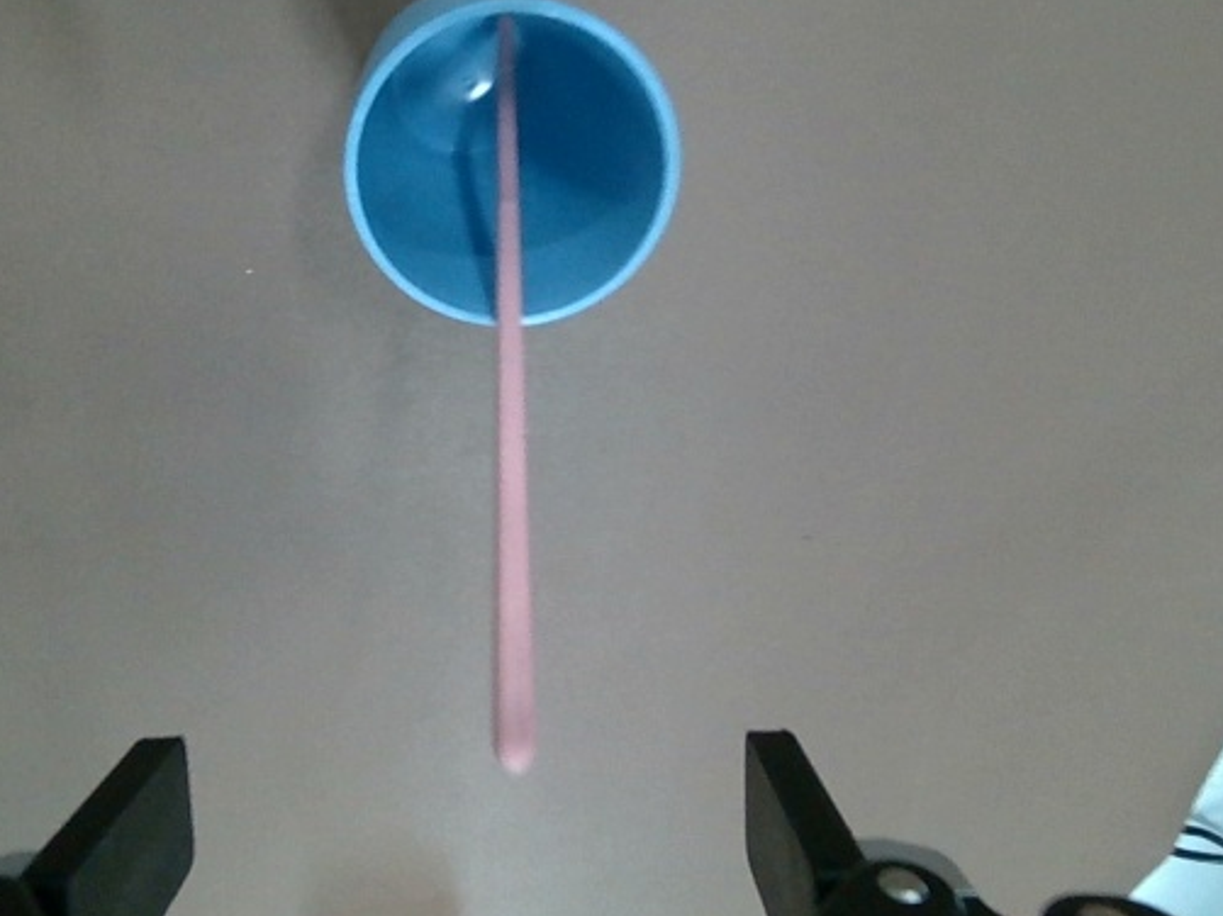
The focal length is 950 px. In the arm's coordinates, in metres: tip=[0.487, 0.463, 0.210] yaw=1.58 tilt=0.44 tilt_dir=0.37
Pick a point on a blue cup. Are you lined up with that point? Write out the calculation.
Blue cup: pixel (595, 115)
Going straight down, the gripper lands at: (403, 288)
Gap right in the picture ≈ 0.057 m
Gap up in the picture ≈ 0.069 m
Picture right, in the arm's axes = (cos(yaw), sin(yaw)) = (cos(1.58), sin(1.58)) = (-0.009, 1.000)
Picture up, in the arm's axes = (-sin(yaw), cos(yaw)) = (-1.000, -0.009)
Move = gap right · picture right + gap up · picture up = 0.057 · (-0.009, 1.000) + 0.069 · (-1.000, -0.009) = (-0.070, 0.056) m
New position = tip + move = (0.487, 0.463) + (-0.070, 0.056) = (0.417, 0.519) m
Length of the move = √((-0.070)² + 0.056²) = 0.090 m
Lined up (within 0.02 m)? 0.090 ≥ 0.02, so no
